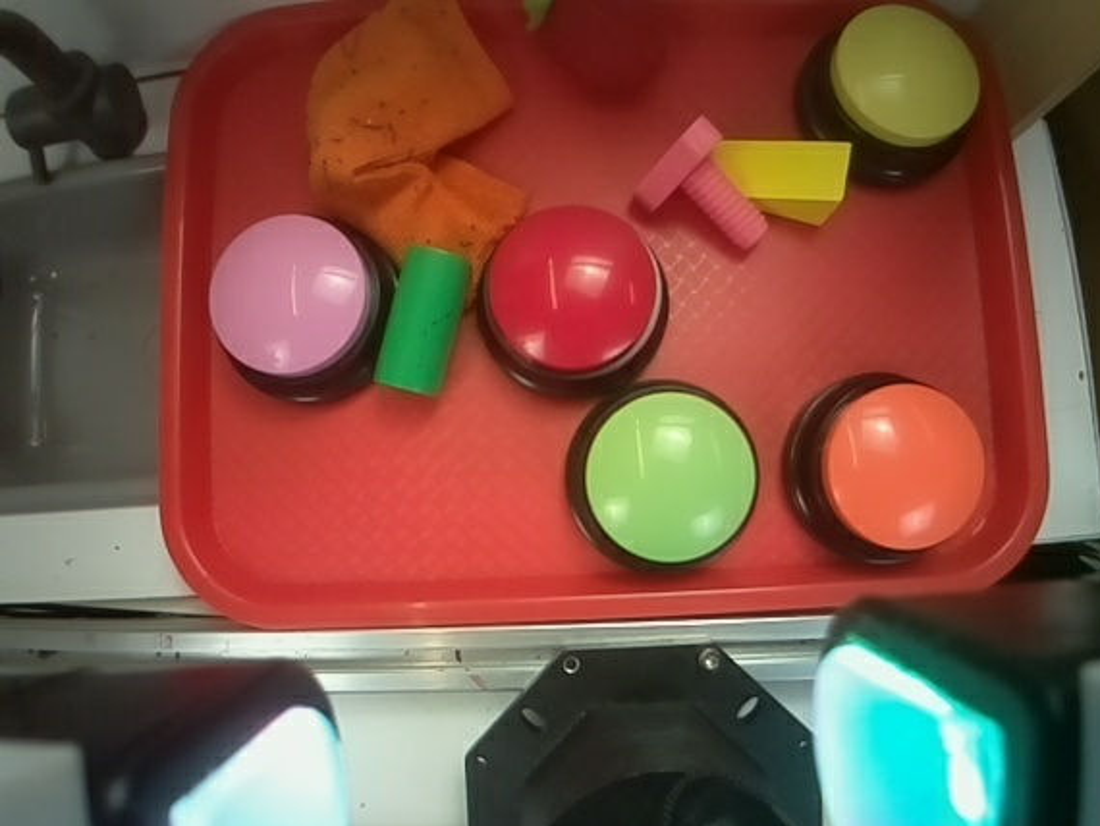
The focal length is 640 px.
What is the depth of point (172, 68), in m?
0.298
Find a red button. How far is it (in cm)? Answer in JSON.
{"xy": [576, 296], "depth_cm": 26.2}
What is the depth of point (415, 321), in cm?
26.1
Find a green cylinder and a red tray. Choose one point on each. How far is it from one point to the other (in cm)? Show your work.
Green cylinder: at (421, 321), depth ≈ 26.1 cm
Red tray: at (386, 541), depth ≈ 28.7 cm
Gap in the image plane ≈ 9.6 cm
Depth gap = 28.7 − 26.1 = 2.6 cm
Straight-line distance = √(gap in the image plane² + depth gap²) = √(9.6² + 2.6²) = 9.9 cm
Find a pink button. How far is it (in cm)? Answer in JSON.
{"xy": [292, 302], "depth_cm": 26.3}
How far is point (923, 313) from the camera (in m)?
0.306
